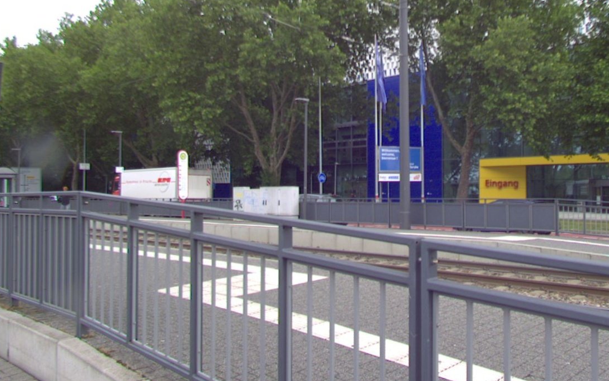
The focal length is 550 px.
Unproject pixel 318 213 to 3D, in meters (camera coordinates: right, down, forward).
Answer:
(0.58, 0.83, 20.66)

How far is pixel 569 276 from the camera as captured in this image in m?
9.75

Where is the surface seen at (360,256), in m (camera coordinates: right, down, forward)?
(1.39, 1.58, 13.56)

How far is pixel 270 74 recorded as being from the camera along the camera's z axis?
3282 cm

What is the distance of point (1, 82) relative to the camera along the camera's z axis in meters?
11.8

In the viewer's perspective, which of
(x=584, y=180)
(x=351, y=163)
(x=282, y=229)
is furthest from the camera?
(x=351, y=163)

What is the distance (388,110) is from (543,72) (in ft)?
42.2

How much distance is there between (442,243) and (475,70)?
2188 centimetres

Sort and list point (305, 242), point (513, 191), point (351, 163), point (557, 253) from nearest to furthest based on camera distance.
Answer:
1. point (557, 253)
2. point (305, 242)
3. point (513, 191)
4. point (351, 163)

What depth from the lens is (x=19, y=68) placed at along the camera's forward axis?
46953mm

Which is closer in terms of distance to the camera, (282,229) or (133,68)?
(282,229)

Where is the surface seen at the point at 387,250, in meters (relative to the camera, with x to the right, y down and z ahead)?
(2.15, 1.50, 14.04)

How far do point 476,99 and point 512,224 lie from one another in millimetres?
20025

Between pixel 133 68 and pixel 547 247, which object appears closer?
pixel 547 247

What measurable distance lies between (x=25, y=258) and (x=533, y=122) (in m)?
28.1

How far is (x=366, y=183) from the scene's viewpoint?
78124mm

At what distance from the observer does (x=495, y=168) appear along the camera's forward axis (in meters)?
54.9

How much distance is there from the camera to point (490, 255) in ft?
38.9

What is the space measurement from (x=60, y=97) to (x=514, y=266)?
4554 cm

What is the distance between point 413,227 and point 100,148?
50.6 metres

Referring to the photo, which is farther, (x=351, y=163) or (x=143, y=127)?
(x=351, y=163)

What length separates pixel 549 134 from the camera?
32.0m

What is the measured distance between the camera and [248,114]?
43.5 meters
